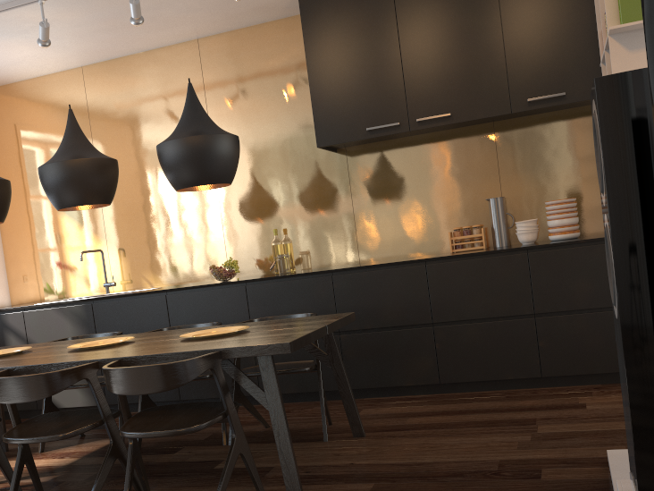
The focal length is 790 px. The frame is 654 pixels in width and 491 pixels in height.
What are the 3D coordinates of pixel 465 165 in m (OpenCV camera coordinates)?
(0.98, -0.56, 5.72)

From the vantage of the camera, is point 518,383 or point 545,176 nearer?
point 518,383

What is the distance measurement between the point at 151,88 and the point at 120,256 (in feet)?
4.56

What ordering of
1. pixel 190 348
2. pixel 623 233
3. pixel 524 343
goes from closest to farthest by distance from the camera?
pixel 623 233 < pixel 190 348 < pixel 524 343

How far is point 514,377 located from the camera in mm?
4986

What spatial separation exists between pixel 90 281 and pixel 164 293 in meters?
1.27

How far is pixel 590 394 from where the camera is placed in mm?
4625

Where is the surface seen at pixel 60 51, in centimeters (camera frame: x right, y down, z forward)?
(-205, -149, 605)

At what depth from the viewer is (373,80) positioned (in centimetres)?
540

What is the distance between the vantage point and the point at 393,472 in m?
3.52

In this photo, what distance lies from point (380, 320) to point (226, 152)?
6.24ft

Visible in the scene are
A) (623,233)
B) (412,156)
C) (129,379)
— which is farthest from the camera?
(412,156)

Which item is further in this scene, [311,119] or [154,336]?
[311,119]

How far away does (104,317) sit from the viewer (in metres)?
5.80

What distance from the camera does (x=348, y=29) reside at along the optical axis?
544 centimetres

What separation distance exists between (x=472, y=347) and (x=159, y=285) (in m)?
2.71

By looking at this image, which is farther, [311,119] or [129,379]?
[311,119]

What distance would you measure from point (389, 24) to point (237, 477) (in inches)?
124

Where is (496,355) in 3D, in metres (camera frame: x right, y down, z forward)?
(1.06, 0.69, 5.01)

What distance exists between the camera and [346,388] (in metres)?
4.22

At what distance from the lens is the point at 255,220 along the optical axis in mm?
6182

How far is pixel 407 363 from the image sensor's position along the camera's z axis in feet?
17.0

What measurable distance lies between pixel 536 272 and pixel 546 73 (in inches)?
49.1
